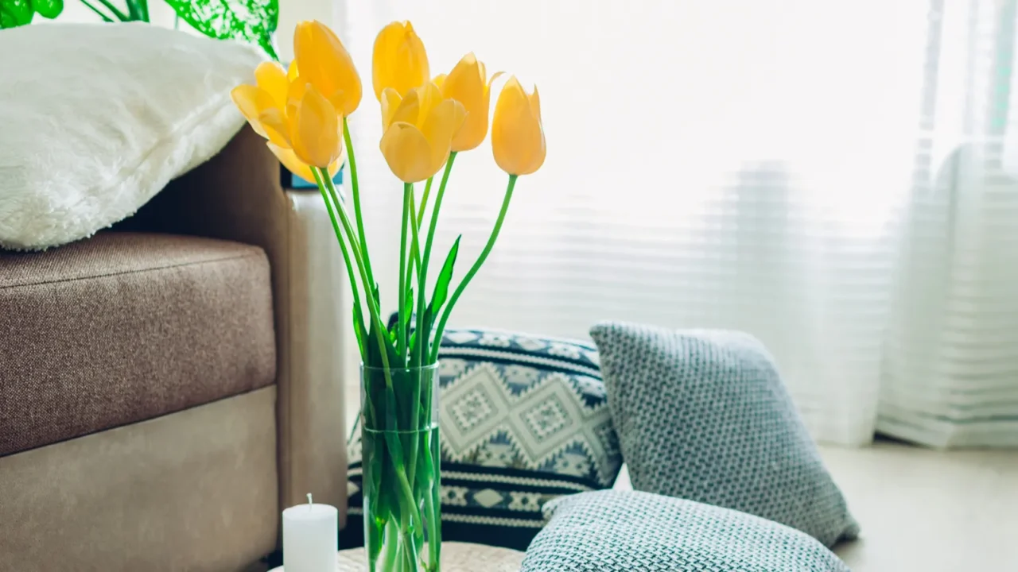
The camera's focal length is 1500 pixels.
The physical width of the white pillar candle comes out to 0.2 feet.
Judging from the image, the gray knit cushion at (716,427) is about 1.5 feet long.
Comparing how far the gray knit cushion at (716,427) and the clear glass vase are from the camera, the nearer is the clear glass vase.
